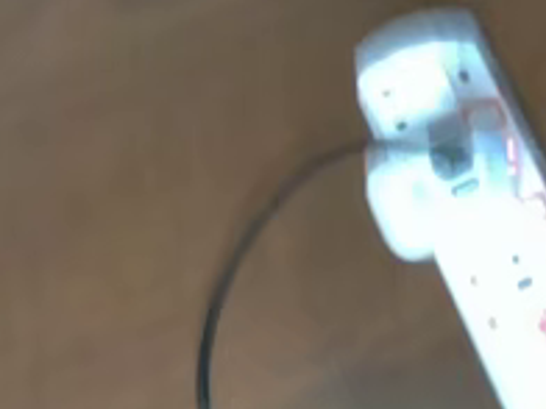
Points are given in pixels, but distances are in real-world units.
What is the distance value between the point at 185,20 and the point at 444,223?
8.36 inches

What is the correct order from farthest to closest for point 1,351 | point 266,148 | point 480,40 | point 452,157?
point 1,351 > point 266,148 > point 480,40 > point 452,157

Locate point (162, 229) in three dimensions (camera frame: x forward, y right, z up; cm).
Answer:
(52.3, -6.0, -1.4)

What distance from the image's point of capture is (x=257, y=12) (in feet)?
1.717

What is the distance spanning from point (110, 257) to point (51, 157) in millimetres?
72

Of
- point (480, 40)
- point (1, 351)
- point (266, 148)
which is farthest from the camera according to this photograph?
point (1, 351)

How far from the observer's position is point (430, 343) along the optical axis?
46.6cm

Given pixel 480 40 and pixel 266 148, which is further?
pixel 266 148

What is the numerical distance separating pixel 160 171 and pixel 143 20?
3.61 inches

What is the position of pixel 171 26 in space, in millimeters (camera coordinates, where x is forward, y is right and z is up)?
(539, -58, 104)

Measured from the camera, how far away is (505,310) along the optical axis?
1.409ft

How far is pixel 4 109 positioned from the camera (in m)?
0.567

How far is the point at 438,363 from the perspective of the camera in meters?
0.463

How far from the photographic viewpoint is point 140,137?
0.535m

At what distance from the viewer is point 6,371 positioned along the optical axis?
0.542 m

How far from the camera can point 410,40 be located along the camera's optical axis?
46.6cm

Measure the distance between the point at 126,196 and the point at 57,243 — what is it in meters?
0.050

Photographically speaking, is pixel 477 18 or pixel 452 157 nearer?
pixel 452 157

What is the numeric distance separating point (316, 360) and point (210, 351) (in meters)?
0.060

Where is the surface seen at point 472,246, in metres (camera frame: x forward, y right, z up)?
(0.438, 0.098, -0.021)

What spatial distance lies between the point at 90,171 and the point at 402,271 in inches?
7.60

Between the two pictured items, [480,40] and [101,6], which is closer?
[480,40]

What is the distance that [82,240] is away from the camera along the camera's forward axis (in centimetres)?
53.8
